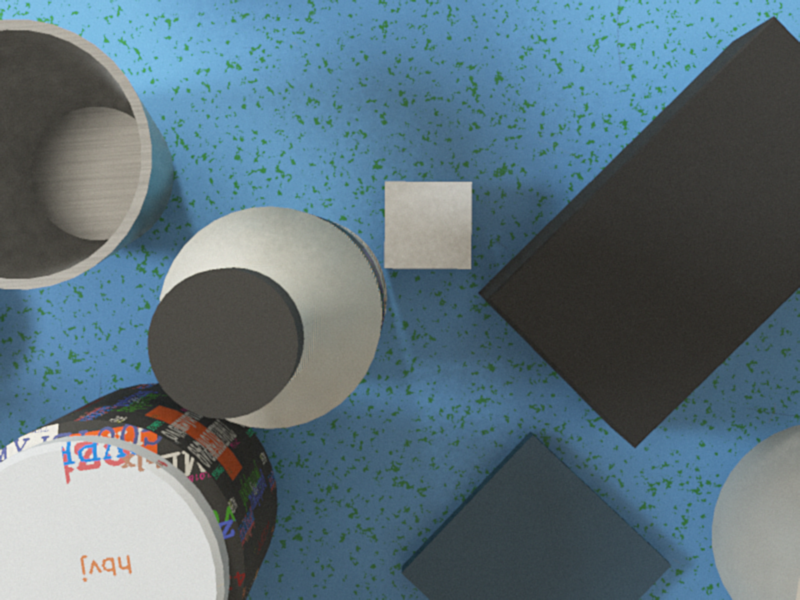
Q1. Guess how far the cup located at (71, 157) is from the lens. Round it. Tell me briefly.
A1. Looks like 49 cm.

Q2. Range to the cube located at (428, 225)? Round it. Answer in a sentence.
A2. I'd estimate 46 cm.

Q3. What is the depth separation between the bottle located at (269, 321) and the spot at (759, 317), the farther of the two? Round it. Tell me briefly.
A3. by 17 cm

